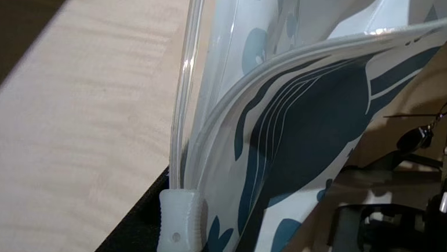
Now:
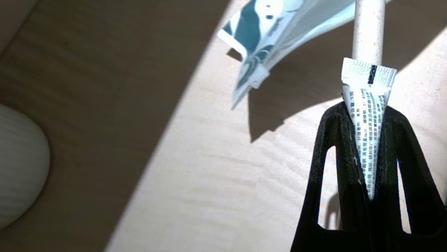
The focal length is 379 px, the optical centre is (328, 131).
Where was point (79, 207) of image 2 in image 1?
out of view
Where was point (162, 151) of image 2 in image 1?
out of view
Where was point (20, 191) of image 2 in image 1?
out of view
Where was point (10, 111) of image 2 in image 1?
out of view
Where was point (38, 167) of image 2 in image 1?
out of view
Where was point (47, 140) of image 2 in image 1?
out of view
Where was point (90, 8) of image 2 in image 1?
out of view
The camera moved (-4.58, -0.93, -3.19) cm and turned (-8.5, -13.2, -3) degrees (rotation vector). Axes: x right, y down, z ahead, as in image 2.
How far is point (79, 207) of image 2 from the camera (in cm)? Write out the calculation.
Same point in image 1: out of view, so can't triangulate
Depth ≈ 26.0 cm
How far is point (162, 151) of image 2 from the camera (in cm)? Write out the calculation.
Same point in image 1: out of view, so can't triangulate
Depth ≈ 27.1 cm
